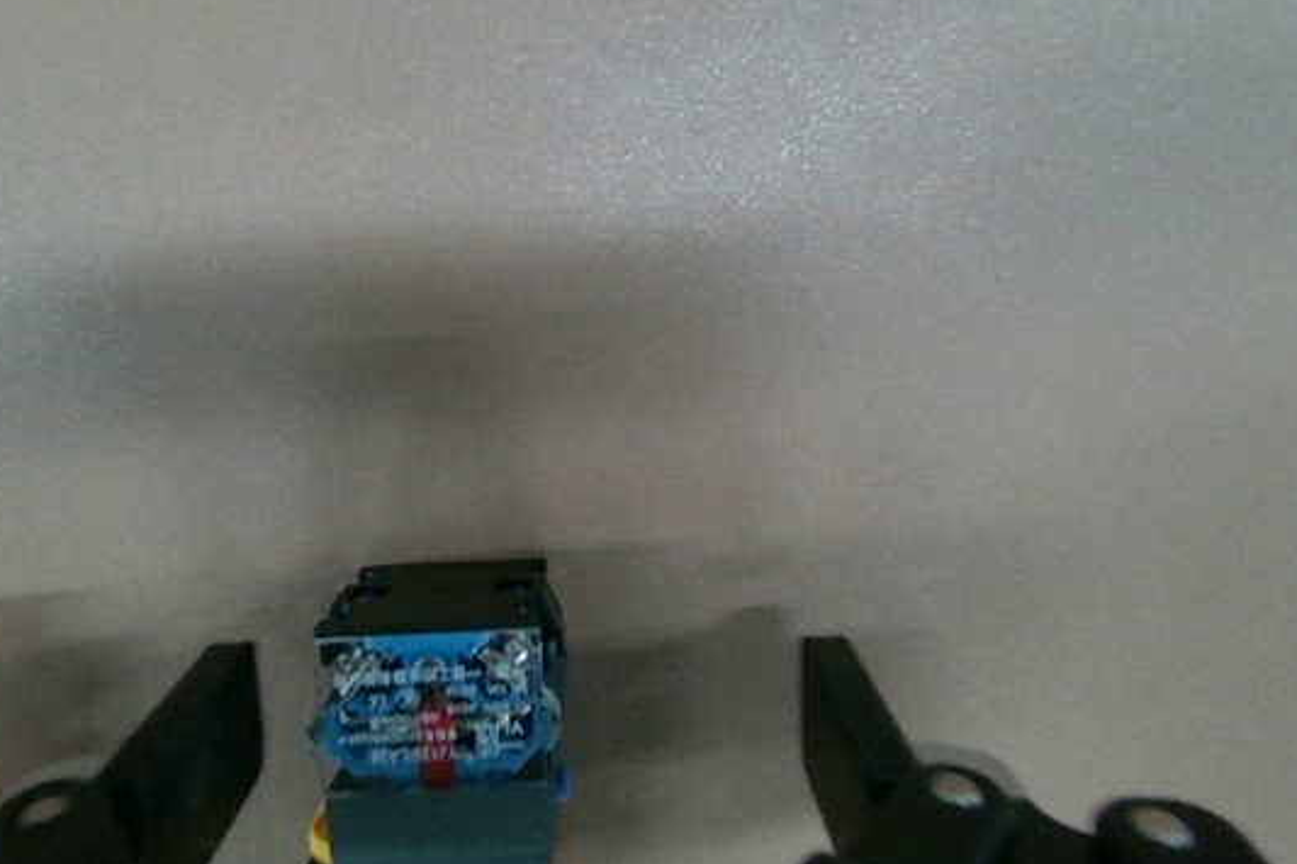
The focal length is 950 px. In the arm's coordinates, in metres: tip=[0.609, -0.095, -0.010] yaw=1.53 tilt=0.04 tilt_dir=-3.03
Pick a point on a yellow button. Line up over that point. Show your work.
Yellow button: pixel (434, 714)
Going straight down, the gripper lands at: (530, 658)
Gap right in the picture ≈ -0.012 m
Gap up in the picture ≈ 0.004 m
Picture right, in the arm's axes = (cos(yaw), sin(yaw)) = (cos(1.53), sin(1.53)) = (0.041, 0.999)
Picture up, in the arm's axes = (-sin(yaw), cos(yaw)) = (-0.999, 0.041)
Move = gap right × picture right + gap up × picture up = -0.012 × (0.041, 0.999) + 0.004 × (-0.999, 0.041) = (-0.004, -0.012) m
New position = tip + move = (0.609, -0.095) + (-0.004, -0.012) = (0.605, -0.107) m
Length of the move = √((-0.004)² + (-0.012)²) = 0.013 m
Lined up already (within 0.02 m)? 0.013 < 0.02, so yes
